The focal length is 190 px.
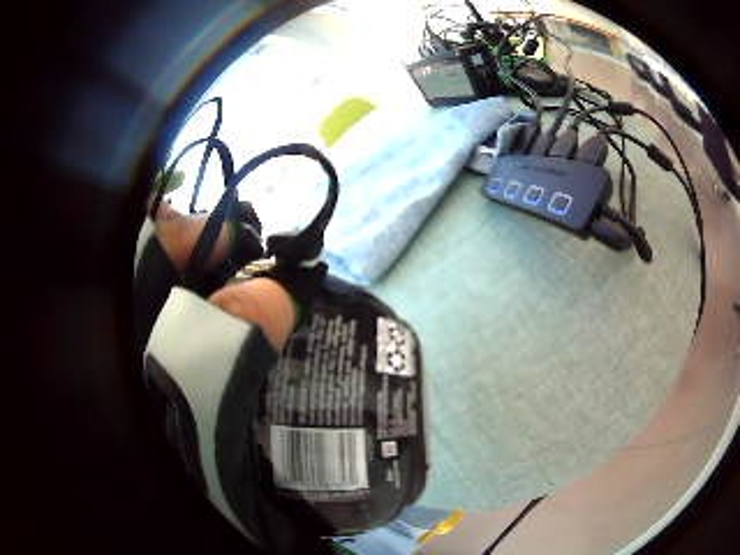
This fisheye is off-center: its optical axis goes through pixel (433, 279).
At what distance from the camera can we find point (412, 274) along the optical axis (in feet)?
0.539

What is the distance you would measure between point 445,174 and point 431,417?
20.1 centimetres

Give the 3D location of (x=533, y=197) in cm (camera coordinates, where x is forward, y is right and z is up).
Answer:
(9.5, 5.8, 4.8)

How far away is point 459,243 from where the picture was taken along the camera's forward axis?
0.503ft

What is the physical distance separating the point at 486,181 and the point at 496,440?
7.67 inches

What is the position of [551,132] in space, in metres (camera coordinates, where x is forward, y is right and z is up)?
(0.082, 0.077, 0.096)

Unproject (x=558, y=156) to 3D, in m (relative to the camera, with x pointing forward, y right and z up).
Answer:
(0.080, 0.074, 0.073)

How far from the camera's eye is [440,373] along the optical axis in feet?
0.428

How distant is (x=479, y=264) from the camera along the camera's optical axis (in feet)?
0.462

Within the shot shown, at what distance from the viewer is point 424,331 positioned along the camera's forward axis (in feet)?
0.476

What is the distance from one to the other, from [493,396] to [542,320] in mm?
62

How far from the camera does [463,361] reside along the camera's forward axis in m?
0.127

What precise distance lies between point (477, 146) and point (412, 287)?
0.144 meters

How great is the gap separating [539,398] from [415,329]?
0.108 meters

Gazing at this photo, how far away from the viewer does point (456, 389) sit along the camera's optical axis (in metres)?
0.122

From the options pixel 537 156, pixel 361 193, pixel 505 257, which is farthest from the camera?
pixel 361 193

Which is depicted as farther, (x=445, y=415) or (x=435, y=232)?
(x=435, y=232)

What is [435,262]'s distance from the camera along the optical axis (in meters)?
0.158

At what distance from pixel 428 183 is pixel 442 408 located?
7.24 inches

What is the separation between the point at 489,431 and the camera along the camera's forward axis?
0.103 m

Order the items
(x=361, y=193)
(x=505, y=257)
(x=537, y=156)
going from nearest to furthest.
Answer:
(x=537, y=156) < (x=505, y=257) < (x=361, y=193)

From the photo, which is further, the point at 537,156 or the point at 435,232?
the point at 435,232
